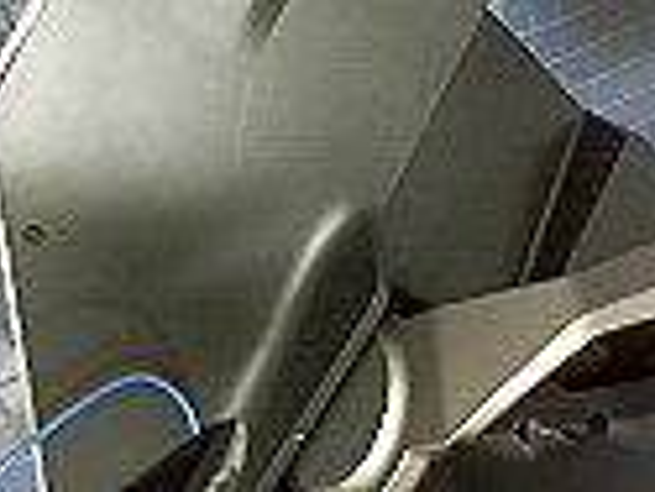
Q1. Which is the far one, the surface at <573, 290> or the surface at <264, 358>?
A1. surface at <264, 358>

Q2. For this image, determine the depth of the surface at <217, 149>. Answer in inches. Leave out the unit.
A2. 10.5

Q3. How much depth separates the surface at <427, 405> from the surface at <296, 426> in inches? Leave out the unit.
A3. 1.5

